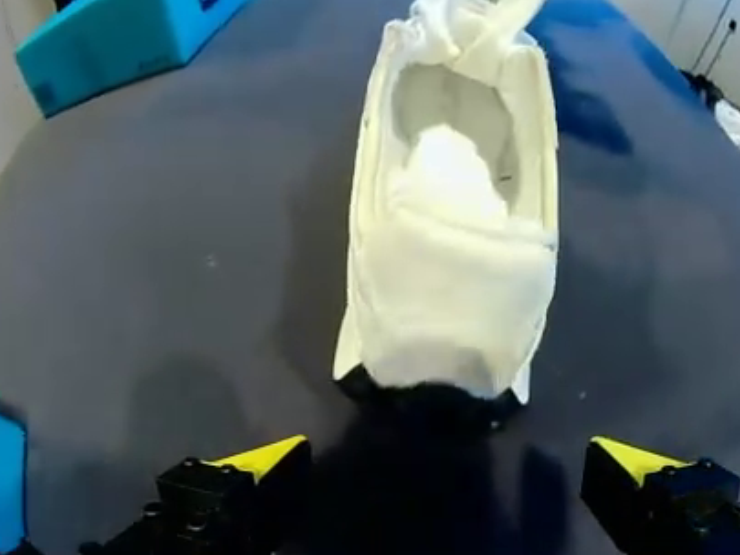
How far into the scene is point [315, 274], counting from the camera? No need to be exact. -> 22 cm
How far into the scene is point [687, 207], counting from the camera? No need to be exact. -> 22 cm
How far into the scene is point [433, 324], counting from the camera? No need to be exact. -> 8 cm
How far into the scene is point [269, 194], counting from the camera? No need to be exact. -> 25 cm
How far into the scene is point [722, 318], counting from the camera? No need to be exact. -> 17 cm
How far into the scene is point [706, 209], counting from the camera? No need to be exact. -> 22 cm
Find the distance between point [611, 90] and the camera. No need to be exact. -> 31 cm
